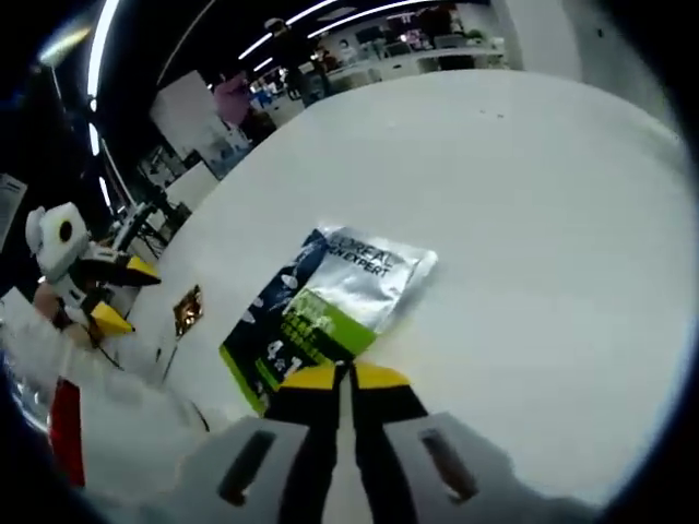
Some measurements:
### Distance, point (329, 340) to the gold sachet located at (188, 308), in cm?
About 21.8 cm.

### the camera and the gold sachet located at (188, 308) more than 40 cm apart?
No.

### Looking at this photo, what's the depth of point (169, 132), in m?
About 2.688 m.

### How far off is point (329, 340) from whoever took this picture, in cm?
About 13.2 cm.

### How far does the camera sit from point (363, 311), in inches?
About 5.3 in.

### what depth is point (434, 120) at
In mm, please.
About 283 mm.

